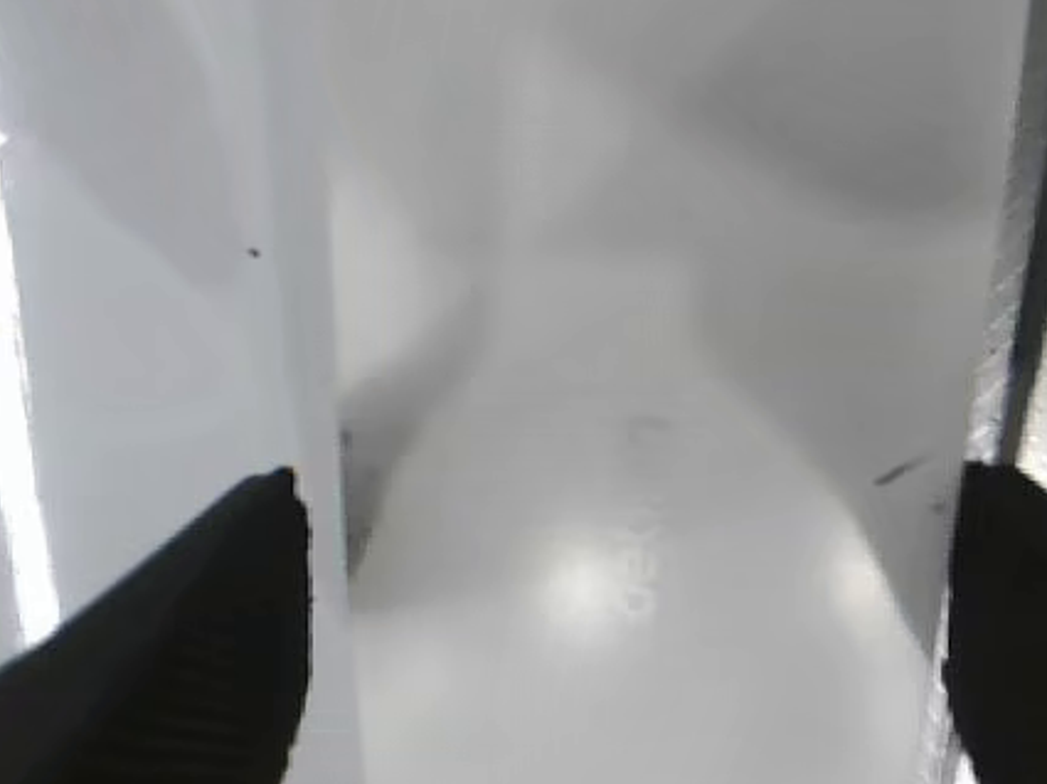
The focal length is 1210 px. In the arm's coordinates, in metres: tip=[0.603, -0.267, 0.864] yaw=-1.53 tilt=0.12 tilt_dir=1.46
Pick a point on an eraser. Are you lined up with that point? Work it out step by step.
Eraser: pixel (666, 363)
Where the gripper would land: (622, 546)
Gap right in the image ≈ 0.004 m
Gap up in the image ≈ 0.024 m
Image right, in the arm's axes = (cos(yaw), sin(yaw)) = (cos(-1.53), sin(-1.53)) = (0.041, -0.999)
Image up, in the arm's axes = (-sin(yaw), cos(yaw)) = (0.999, 0.041)
Move = gap right × image right + gap up × image up = 0.004 × (0.041, -0.999) + 0.024 × (0.999, 0.041) = (0.024, -0.003) m
New position = tip + move = (0.603, -0.267) + (0.024, -0.003) = (0.627, -0.270) m
Distance to move = √(0.024² + (-0.003)²) = 0.024 m
Lined up (within 0.02 m)? 0.024 ≥ 0.02, so no
